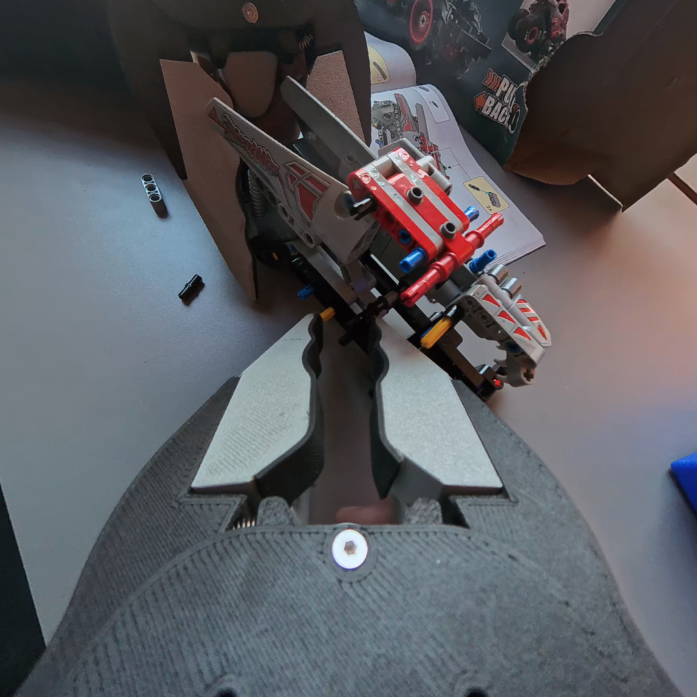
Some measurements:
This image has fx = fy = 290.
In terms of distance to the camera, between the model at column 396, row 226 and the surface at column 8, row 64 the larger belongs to the surface at column 8, row 64.
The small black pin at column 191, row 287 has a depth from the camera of 16 cm.
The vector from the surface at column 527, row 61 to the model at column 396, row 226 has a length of 23 cm.
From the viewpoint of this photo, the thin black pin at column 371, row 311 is 13 cm away.
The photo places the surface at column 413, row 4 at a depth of 26 cm.
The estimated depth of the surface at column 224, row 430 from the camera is 8 cm.
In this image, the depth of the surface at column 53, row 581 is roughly 11 cm.
